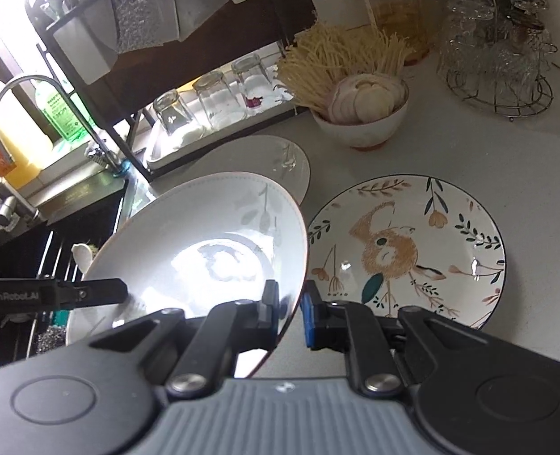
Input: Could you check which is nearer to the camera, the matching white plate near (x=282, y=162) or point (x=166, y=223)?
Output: Point (x=166, y=223).
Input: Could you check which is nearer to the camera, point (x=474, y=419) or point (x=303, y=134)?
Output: Point (x=474, y=419).
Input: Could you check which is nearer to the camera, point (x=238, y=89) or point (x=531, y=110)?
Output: Point (x=531, y=110).
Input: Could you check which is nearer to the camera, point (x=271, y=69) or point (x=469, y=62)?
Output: Point (x=469, y=62).
